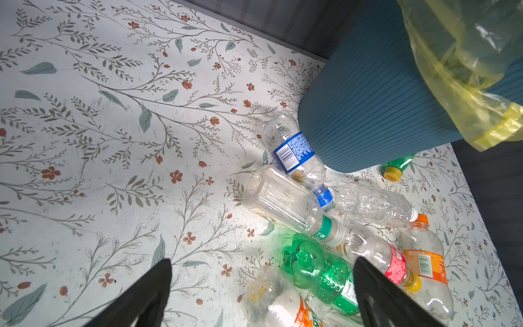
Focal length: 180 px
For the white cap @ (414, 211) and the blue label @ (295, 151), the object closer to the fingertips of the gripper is the blue label.
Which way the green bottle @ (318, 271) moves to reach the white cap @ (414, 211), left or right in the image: right.
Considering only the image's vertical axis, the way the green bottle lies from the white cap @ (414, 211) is down.
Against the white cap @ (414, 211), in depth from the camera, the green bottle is closer.
